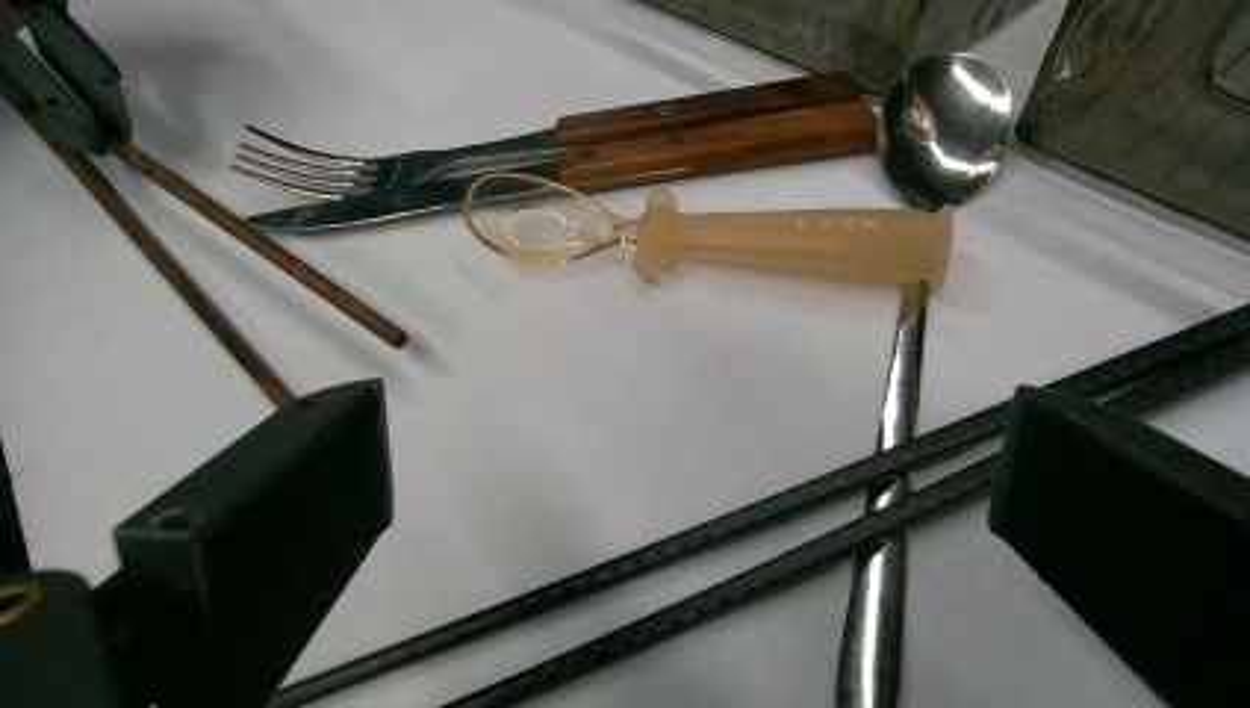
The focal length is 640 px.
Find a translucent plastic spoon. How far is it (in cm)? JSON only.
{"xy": [797, 240], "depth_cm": 16.0}
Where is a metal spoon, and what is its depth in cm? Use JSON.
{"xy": [944, 113], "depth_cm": 17.7}
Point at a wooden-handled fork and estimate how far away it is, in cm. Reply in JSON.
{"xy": [311, 166], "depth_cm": 23.0}
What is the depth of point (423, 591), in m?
0.131
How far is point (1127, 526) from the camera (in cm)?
6.8
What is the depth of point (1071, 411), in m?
0.075
